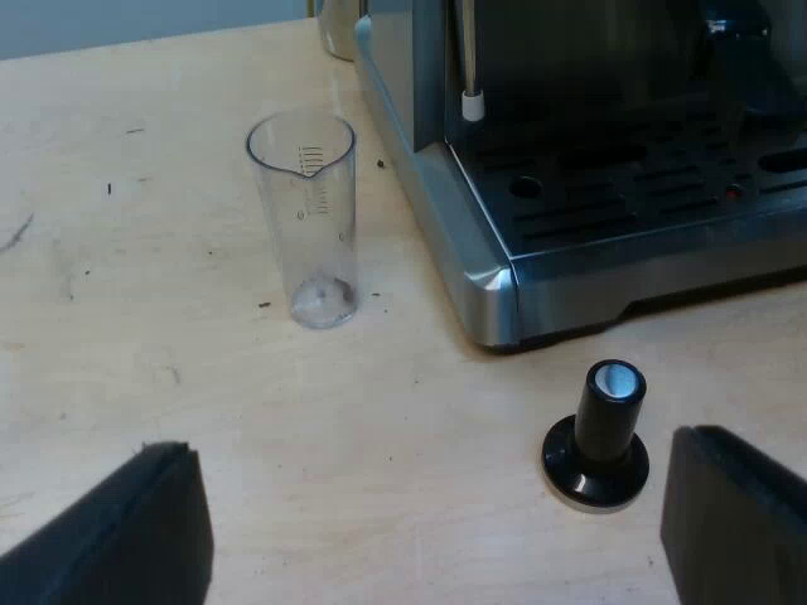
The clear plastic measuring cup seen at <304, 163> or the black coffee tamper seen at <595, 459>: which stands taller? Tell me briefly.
It's the clear plastic measuring cup.
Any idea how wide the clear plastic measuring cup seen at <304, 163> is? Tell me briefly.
Around 1.7 inches, I'd say.
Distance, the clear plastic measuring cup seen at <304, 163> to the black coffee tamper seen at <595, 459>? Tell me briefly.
8.1 inches or so.
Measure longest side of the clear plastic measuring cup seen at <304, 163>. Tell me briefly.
It comes to about 4.6 inches.
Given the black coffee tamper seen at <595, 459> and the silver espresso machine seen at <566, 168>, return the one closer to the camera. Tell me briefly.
The black coffee tamper is closer to the camera.
